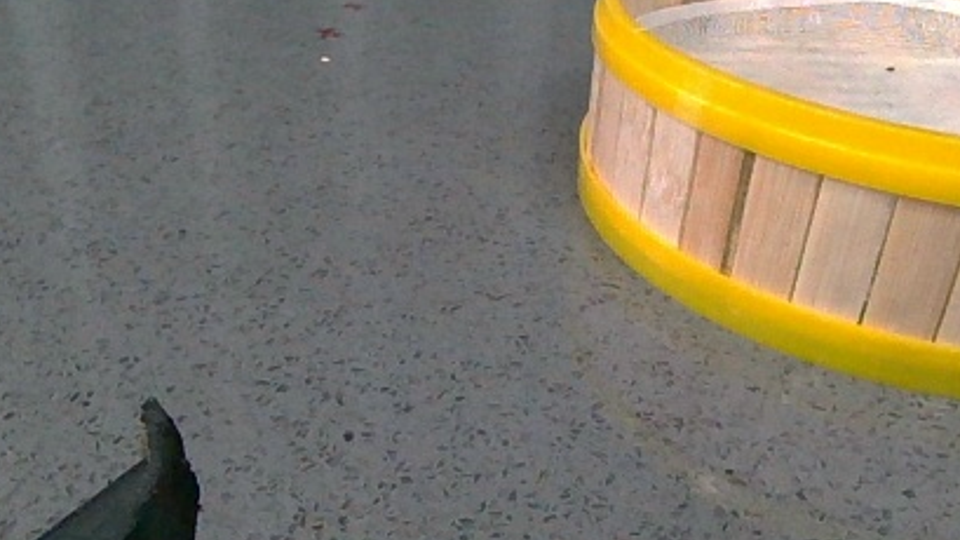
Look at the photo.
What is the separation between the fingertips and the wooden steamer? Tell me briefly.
Looks like 15.3 centimeters.
